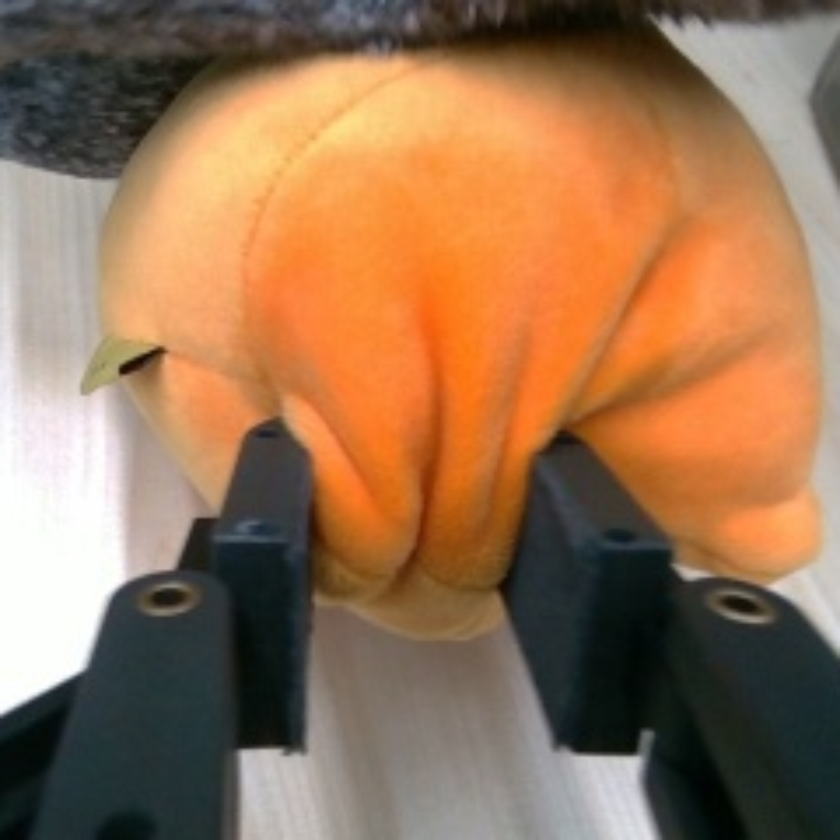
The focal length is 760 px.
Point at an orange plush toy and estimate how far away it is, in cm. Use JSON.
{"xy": [467, 299], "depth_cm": 7.7}
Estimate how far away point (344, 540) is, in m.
0.086
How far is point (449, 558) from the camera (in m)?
0.091
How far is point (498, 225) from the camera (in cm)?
7.5
